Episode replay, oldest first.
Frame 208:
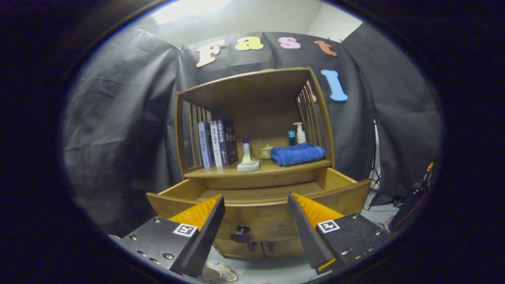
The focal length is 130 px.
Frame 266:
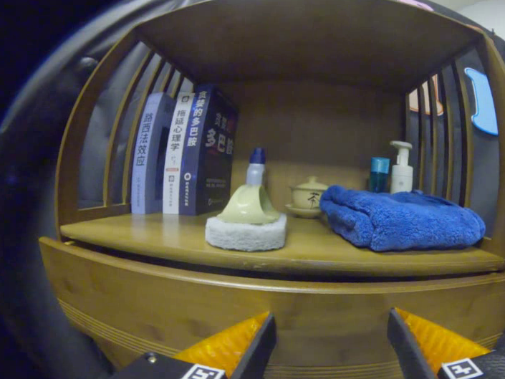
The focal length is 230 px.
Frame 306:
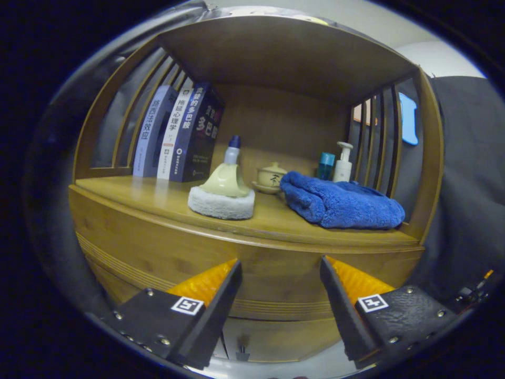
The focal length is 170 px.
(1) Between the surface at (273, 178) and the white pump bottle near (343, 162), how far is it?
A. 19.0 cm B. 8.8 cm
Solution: A
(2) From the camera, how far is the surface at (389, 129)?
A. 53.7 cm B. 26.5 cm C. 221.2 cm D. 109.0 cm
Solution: B
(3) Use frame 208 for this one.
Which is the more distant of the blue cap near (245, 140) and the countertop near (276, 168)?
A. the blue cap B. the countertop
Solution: A
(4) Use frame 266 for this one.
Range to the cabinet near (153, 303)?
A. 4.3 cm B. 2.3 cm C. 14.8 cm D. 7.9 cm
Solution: C
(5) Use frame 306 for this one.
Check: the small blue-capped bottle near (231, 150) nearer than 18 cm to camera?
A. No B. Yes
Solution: A
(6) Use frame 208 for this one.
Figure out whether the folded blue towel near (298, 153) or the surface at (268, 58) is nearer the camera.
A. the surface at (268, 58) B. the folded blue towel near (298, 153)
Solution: B
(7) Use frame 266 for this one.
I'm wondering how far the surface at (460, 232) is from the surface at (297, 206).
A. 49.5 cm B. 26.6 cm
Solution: B
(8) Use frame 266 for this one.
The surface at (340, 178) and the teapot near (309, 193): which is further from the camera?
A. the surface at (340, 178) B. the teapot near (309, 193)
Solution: A
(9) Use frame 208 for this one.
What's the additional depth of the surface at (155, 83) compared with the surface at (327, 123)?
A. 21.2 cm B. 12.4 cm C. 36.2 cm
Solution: A
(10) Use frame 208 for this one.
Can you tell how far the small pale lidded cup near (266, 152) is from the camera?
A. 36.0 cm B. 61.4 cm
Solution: B
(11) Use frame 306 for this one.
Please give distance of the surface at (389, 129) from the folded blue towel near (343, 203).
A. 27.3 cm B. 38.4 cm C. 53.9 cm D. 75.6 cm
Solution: A
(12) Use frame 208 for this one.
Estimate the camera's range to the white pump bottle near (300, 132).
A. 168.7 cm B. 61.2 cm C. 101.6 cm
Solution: B
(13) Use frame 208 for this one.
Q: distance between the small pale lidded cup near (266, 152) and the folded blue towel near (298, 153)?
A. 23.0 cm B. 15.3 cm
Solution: A
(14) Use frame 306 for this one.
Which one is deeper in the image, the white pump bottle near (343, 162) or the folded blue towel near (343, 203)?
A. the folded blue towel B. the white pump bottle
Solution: B
